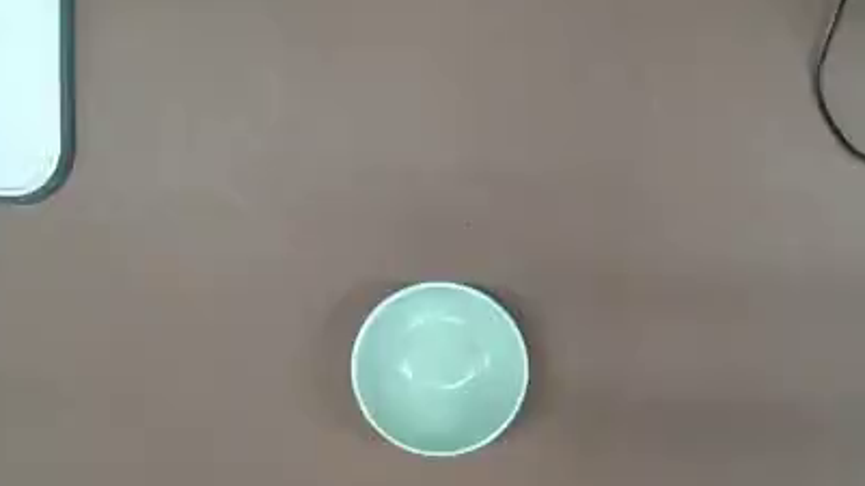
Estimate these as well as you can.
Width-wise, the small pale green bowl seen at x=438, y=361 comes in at 122 mm.
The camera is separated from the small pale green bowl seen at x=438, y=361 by 607 mm.
